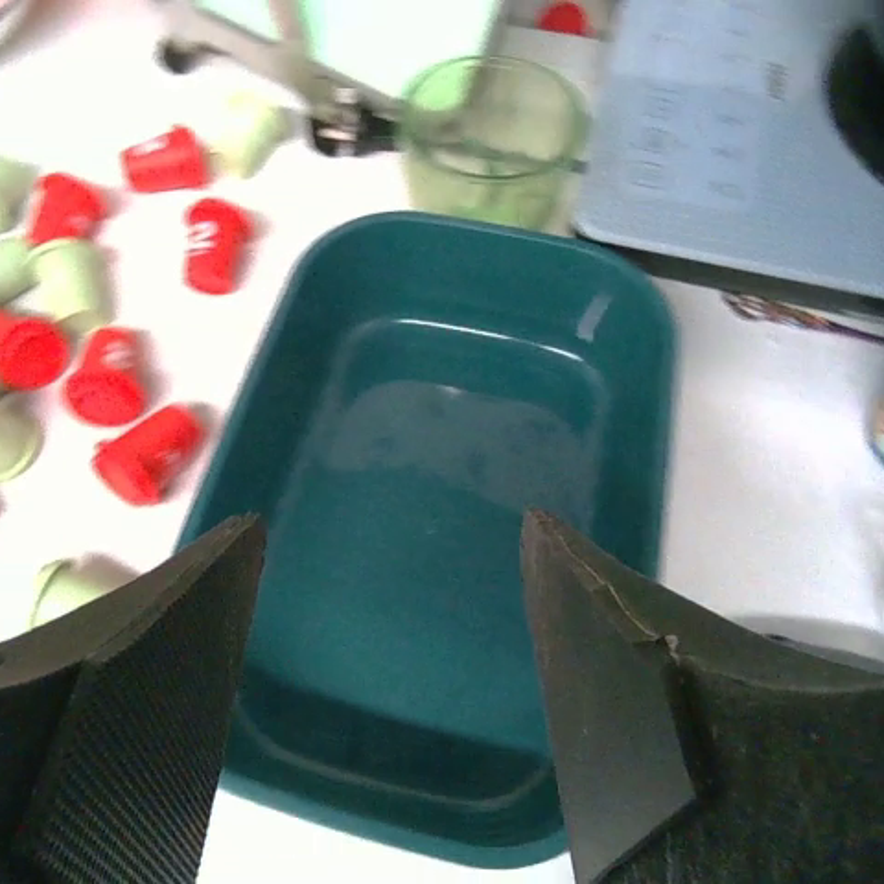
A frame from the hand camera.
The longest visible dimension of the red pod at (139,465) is 5 cm.
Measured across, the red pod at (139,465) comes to 3 cm.
